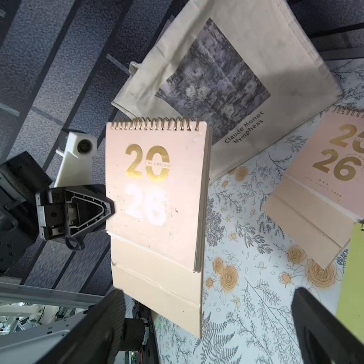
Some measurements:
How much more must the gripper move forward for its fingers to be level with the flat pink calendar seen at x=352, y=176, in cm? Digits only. 20.7
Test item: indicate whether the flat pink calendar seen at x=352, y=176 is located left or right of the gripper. right
